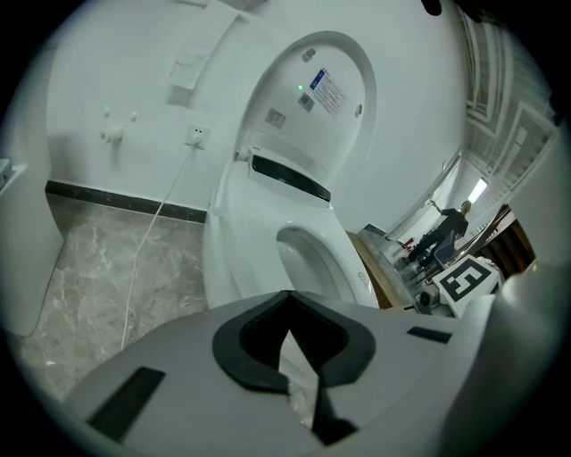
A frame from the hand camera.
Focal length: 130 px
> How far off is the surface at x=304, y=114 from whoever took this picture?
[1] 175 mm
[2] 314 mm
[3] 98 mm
[2] 314 mm
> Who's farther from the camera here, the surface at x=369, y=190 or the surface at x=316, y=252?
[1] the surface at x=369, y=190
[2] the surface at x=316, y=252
[1] the surface at x=369, y=190
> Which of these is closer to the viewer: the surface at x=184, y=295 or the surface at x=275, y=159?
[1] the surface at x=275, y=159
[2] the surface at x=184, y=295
[1] the surface at x=275, y=159
